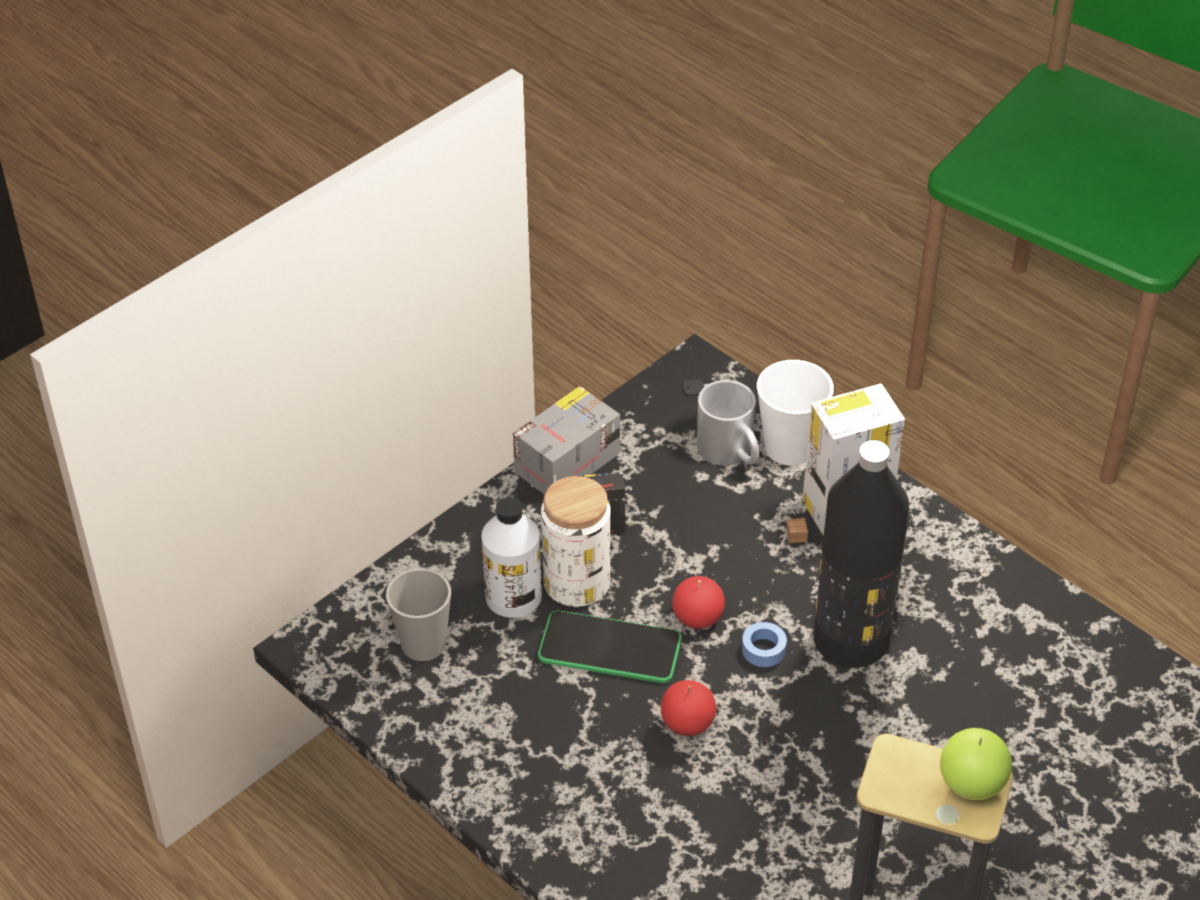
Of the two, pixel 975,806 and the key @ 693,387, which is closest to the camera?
Pixel 975,806

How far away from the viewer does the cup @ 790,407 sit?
2.76 m

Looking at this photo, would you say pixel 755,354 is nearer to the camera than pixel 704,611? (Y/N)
N

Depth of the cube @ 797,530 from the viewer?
2.64 m

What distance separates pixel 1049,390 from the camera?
3.89 m

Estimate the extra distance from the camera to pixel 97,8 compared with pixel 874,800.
2.61 m

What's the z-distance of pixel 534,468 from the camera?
2.70 m

